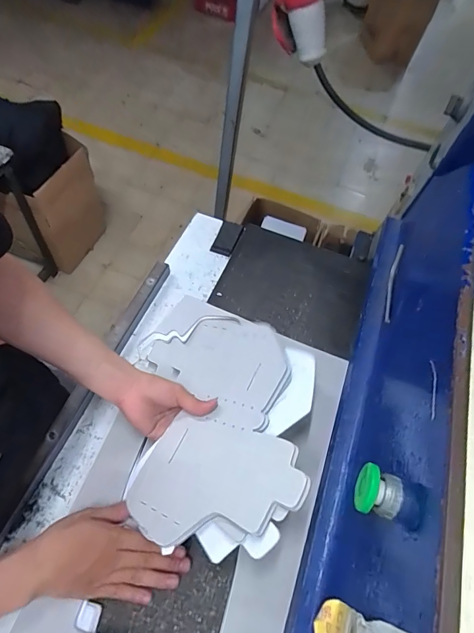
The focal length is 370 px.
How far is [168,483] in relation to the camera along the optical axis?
44.8 centimetres

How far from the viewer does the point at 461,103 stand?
0.529m

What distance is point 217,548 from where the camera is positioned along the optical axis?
1.412 feet

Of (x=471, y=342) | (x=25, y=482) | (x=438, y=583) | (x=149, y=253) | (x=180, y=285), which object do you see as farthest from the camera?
(x=149, y=253)

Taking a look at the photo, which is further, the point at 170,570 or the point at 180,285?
the point at 180,285

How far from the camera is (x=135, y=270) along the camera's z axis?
1.871 m

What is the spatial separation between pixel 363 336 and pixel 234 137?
55.5 centimetres

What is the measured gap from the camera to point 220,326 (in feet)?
2.086

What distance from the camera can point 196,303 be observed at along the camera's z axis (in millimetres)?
668

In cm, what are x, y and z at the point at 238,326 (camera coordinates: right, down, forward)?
(0.0, 1.6, 62.9)

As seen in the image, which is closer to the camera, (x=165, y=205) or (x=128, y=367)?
(x=128, y=367)

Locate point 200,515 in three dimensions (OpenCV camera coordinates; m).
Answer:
(-0.043, 0.221, 0.419)

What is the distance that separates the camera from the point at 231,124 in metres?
0.807

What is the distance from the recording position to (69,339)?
46.1 centimetres

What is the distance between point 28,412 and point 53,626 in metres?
0.238

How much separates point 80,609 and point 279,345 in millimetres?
413

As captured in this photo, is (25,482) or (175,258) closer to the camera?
(25,482)

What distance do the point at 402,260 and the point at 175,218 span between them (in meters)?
1.676

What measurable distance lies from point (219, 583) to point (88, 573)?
0.518ft

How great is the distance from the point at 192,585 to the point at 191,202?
189.7 cm

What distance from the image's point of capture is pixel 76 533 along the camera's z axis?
0.420 metres

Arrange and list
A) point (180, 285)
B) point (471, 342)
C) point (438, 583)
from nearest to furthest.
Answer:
point (438, 583), point (471, 342), point (180, 285)

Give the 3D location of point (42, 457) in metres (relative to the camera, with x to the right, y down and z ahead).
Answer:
(-0.274, 0.196, 0.511)
